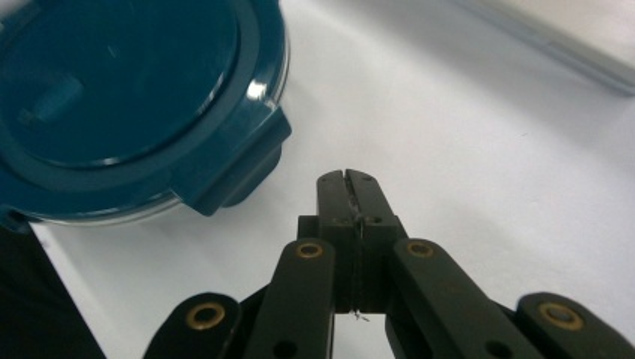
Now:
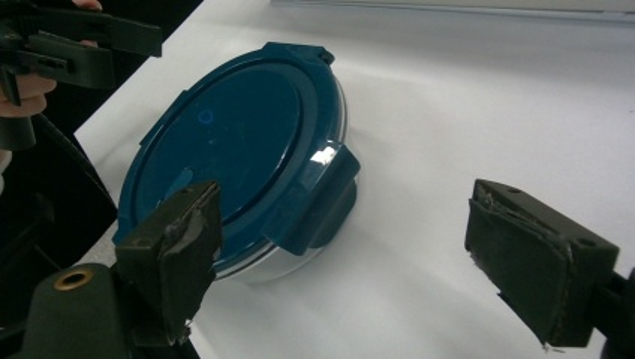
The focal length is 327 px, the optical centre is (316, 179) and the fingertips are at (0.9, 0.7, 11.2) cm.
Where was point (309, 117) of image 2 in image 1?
[246, 58]
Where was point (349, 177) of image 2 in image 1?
[277, 142]
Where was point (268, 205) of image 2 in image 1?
[182, 154]
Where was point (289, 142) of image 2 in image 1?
[218, 83]
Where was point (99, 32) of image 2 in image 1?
out of view
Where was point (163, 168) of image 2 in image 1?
[36, 63]
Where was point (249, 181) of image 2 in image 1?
[161, 117]
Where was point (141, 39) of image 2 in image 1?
out of view
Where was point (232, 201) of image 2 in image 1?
[137, 136]
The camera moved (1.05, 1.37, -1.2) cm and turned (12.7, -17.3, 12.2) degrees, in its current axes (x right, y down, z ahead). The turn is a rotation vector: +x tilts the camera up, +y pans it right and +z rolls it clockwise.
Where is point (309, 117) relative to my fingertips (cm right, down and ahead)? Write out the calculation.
In image 1: (246, 58)
Lens distortion: small
Without the rotation = (246, 58) rotated by (-12.7, 17.3, -12.2) degrees = (332, 143)
Shift in y = 143 - 117 = 26 px
Pixels from centre = 143 - 179 = -36 px
Depth = (focal length * move down - pixels from centre * move ahead) / shift = (327 * 1.37 - (-36) * (-1.2)) / 26 = (447.99 - 43.2) / 26 = 404.79 / 26 = 15.6 cm
Right of the camera = (x - centre x) * depth / focal length = (309 - 316) * 15.6 / 327 = -0.3 cm
Down from the camera = (y - centre y) * depth / focal length = (117 - 179) * 15.6 / 327 = -3.0 cm
From the fingertips = (right, down, depth) - fingertips = (-0.3, -3.0, 15.6) - (0.9, 0.7, 11.2) = (-1.2, -3.7, 4.4) cm
Between the fingers? no
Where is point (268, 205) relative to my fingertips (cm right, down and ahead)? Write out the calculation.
In image 1: (182, 154)
Lens distortion: small
Without the rotation = (182, 154) rotated by (-12.7, 17.3, -12.2) degrees = (291, 243)
Shift in y = 243 - 205 = 38 px
Pixels from centre = 243 - 179 = 64 px
Depth = (focal length * move down - pixels from centre * move ahead) / shift = (327 * 1.37 - 64 * (-1.2)) / 38 = (447.99 - (-76.8)) / 38 = 524.79 / 38 = 13.8 cm
Right of the camera = (x - centre x) * depth / focal length = (268 - 316) * 13.8 / 327 = -2.0 cm
Down from the camera = (y - centre y) * depth / focal length = (205 - 179) * 13.8 / 327 = 1.1 cm
From the fingertips = (right, down, depth) - fingertips = (-2.0, 1.1, 13.8) - (0.9, 0.7, 11.2) = (-2.9, 0.4, 2.6) cm
Between the fingers? no
